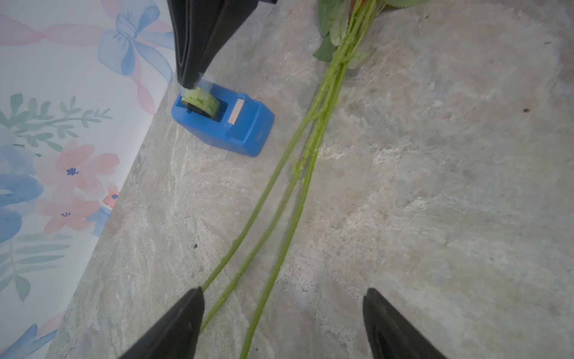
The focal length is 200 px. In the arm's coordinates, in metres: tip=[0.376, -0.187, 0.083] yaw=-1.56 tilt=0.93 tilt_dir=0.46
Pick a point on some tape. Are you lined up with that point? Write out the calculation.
Tape: pixel (201, 101)
Where the gripper would land, going straight down: (329, 281)
Offset right in the image ≈ -0.105 m
Offset up in the image ≈ 0.159 m
Image right, in the arm's axes = (cos(yaw), sin(yaw)) = (cos(-1.56), sin(-1.56)) = (0.011, -1.000)
Image up, in the arm's axes = (-sin(yaw), cos(yaw)) = (1.000, 0.011)
Move = offset right × image right + offset up × image up = -0.105 × (0.011, -1.000) + 0.159 × (1.000, 0.011) = (0.158, 0.107) m
Goal = tip + move = (0.376, -0.187) + (0.158, 0.107) = (0.534, -0.080) m
Length of the move = √(0.158² + 0.107²) = 0.191 m
Lined up (within 0.02 m)? 0.191 ≥ 0.02, so no
